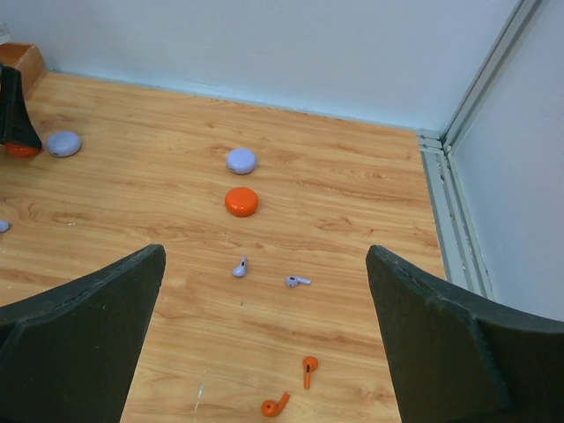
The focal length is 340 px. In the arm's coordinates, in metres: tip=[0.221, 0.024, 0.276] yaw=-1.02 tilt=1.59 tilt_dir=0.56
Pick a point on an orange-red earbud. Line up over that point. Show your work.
Orange-red earbud: at (270, 409)
Spot straight below the gripper: (245, 400)
Error right in the picture ≈ 0.026 m
Error up in the picture ≈ -0.010 m
Picture right, in the arm's axes = (cos(yaw), sin(yaw)) = (cos(-1.02), sin(-1.02)) = (0.523, -0.852)
Picture up, in the arm's axes = (-sin(yaw), cos(yaw)) = (0.852, 0.523)
Move = error right * picture right + error up * picture up = 0.026 * (0.523, -0.852) + (-0.010) * (0.852, 0.523) = (0.005, -0.027) m
Goal = tip + move = (0.221, 0.024) + (0.005, -0.027) = (0.226, -0.003) m
Distance to move = sqrt(0.005^2 + (-0.027)^2) = 0.027 m
Lined up to begin with (within 0.02 m)? 0.027 >= 0.02, so no
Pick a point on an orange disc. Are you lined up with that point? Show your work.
Orange disc: at (241, 200)
Spot straight below the gripper: (245, 400)
Error right in the picture ≈ -0.023 m
Error up in the picture ≈ 0.256 m
Picture right, in the arm's axes = (cos(yaw), sin(yaw)) = (cos(-1.02), sin(-1.02)) = (0.523, -0.852)
Picture up, in the arm's axes = (-sin(yaw), cos(yaw)) = (0.852, 0.523)
Move = error right * picture right + error up * picture up = -0.023 * (0.523, -0.852) + 0.256 * (0.852, 0.523) = (0.206, 0.153) m
Goal = tip + move = (0.221, 0.024) + (0.206, 0.153) = (0.427, 0.177) m
Distance to move = sqrt(0.206^2 + 0.153^2) = 0.257 m
Lined up (within 0.02 m)? 0.257 >= 0.02, so no
